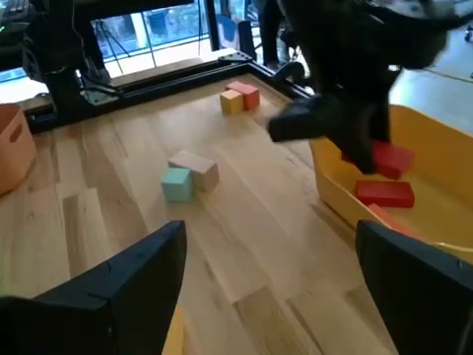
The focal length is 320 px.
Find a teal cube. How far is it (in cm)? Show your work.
Pixel: (177, 178)
Endpoints: (177, 168), (177, 201)
Span in the image = 201 - 168 = 33 px
Physical span ≈ 4.2 cm
Depth = focal length · physical span / span in the image = 320 · 4.2 / 33 = 40.7 cm
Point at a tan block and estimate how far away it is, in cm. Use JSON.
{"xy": [231, 98], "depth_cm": 55.1}
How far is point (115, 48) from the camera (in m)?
3.198
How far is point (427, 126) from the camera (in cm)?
36.1
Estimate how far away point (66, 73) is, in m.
0.549
